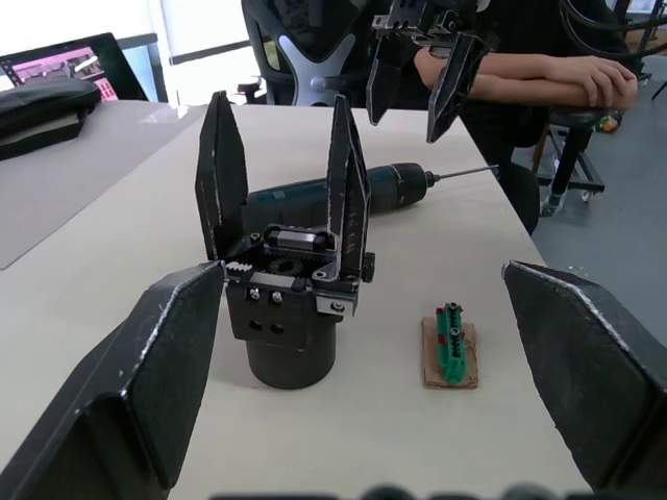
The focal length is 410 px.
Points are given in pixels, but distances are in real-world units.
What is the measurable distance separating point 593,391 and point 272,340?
13.6 cm

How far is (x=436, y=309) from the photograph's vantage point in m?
0.246

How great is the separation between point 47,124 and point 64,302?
441 millimetres

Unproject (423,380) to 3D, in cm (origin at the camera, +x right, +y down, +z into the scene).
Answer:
(4.8, 7.1, 21.6)

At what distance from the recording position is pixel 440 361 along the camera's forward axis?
8.44 inches

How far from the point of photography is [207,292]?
0.089 metres

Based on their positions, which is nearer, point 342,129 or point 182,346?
point 182,346

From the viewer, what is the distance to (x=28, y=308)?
26.7 centimetres

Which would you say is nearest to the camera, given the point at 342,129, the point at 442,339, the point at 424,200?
the point at 342,129

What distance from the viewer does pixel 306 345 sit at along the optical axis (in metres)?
0.184

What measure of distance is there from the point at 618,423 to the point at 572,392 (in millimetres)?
11

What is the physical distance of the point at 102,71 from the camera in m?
1.019

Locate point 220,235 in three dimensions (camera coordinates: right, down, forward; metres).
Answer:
(-0.050, -0.005, 0.183)

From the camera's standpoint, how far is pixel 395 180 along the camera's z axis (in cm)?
35.3

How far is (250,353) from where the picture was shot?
209 mm

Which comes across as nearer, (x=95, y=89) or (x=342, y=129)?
(x=342, y=129)

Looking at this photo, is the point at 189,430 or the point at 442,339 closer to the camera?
the point at 189,430

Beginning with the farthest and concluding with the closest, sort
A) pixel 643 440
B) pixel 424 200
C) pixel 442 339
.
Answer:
pixel 424 200, pixel 442 339, pixel 643 440

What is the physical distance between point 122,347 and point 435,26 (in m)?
0.311

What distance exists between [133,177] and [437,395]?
391 millimetres

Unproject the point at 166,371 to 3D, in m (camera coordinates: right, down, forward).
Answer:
(-0.028, 0.021, 0.068)

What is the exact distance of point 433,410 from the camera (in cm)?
20.0

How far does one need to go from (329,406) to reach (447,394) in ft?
0.198
